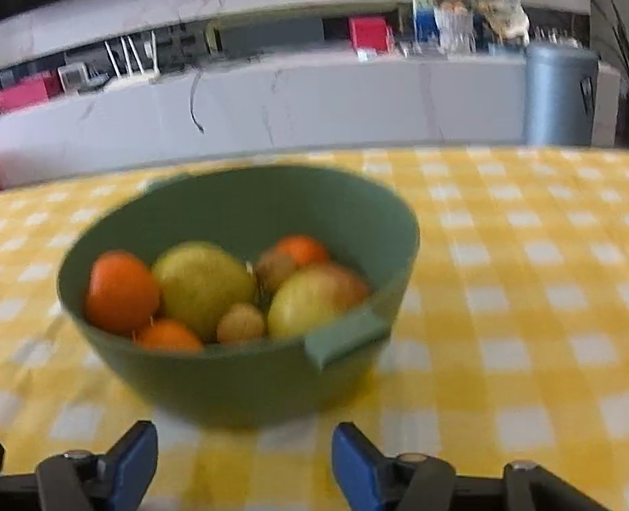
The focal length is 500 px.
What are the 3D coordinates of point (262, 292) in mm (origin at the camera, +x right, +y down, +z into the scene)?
(-30, 21, 293)

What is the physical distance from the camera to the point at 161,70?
1.736m

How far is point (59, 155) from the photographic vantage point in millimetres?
1740

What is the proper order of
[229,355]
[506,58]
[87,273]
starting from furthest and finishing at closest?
[506,58] → [87,273] → [229,355]

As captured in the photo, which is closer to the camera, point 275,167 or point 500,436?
point 500,436

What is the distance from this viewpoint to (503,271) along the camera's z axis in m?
0.352

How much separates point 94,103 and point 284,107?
67.3 centimetres

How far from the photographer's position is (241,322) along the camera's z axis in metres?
0.259

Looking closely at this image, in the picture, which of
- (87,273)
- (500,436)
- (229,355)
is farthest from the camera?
(87,273)

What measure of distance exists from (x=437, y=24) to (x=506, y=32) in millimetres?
260

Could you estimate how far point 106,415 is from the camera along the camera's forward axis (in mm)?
260

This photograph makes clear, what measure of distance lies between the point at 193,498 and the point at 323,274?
12.9 centimetres

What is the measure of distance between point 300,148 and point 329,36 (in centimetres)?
47.8

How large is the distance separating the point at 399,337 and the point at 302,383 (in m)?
0.109

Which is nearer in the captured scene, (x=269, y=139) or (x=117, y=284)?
(x=117, y=284)

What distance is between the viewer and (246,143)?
1733mm

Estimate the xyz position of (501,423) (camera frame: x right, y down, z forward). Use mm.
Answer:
(98, 82, 237)

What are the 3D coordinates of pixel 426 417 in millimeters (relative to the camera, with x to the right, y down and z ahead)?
(59, 81, 246)

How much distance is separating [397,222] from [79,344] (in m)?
0.222

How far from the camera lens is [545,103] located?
1.431 metres

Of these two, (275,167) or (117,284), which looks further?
(275,167)

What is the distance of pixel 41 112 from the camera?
1645 mm

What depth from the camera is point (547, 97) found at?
4.652ft
